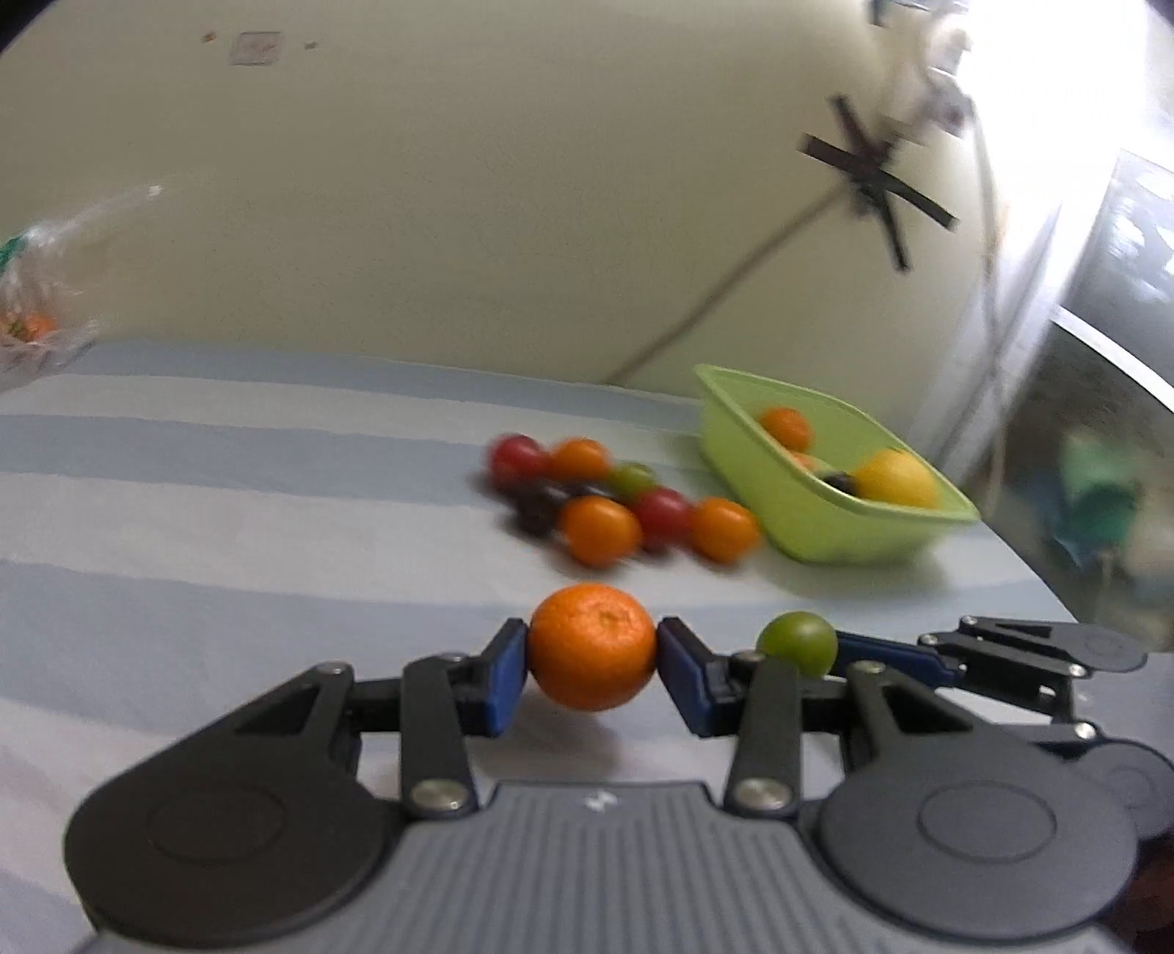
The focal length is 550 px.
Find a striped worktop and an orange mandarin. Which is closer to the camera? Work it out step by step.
Striped worktop: at (221, 514), depth ≈ 19.3 cm
Orange mandarin: at (593, 646), depth ≈ 12.8 cm
Comparison: 12.8 < 19.3
Closer to the camera: orange mandarin
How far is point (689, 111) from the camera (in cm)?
33.4
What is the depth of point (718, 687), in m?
0.101
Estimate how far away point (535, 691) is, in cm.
17.9
